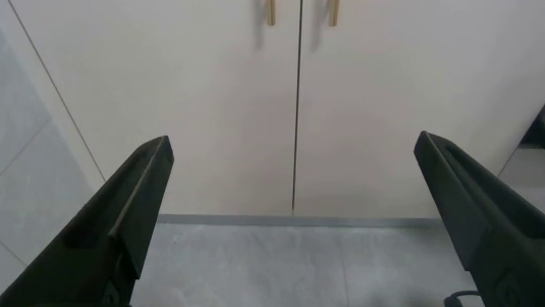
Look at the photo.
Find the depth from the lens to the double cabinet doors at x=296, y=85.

About 50.6 cm.

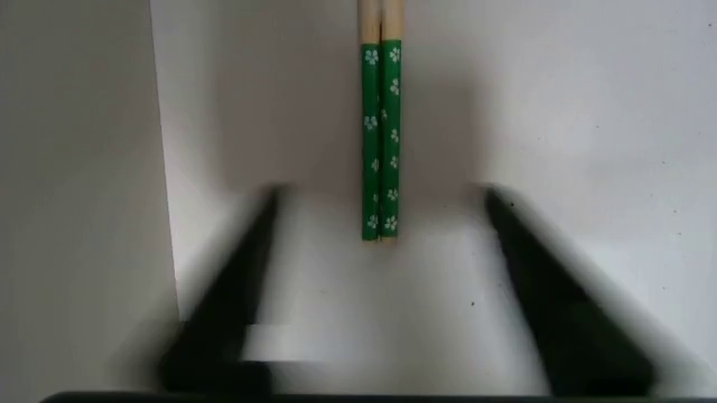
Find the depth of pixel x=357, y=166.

About 15.9 cm.

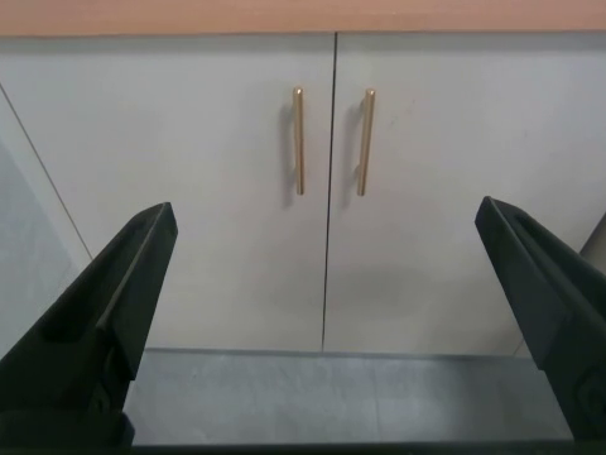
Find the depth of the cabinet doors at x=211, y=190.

About 56.1 cm.

